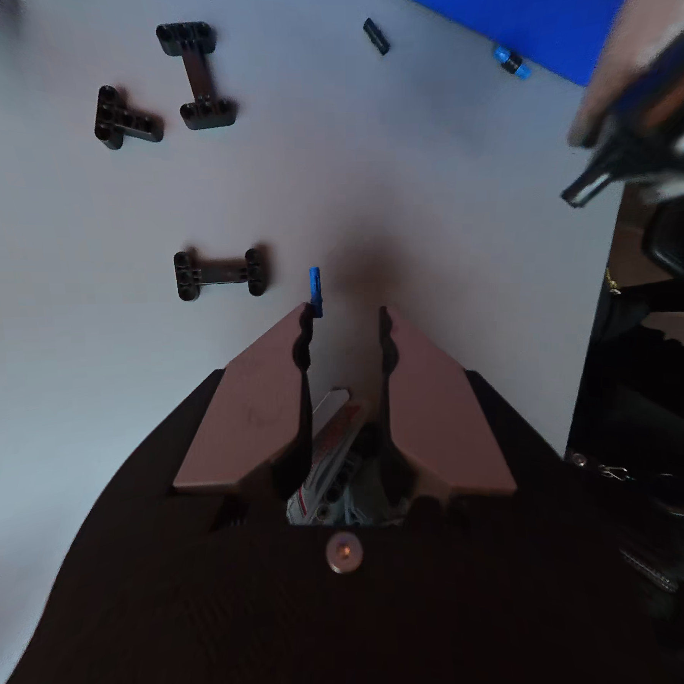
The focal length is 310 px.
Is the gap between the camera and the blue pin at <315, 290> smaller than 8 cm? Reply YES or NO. NO
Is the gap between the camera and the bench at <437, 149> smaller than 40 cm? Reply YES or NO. YES
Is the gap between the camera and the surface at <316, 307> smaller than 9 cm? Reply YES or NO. NO
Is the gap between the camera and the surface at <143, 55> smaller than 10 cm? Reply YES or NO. NO
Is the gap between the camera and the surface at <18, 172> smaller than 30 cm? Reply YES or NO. YES
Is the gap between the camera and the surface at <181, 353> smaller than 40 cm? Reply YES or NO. YES
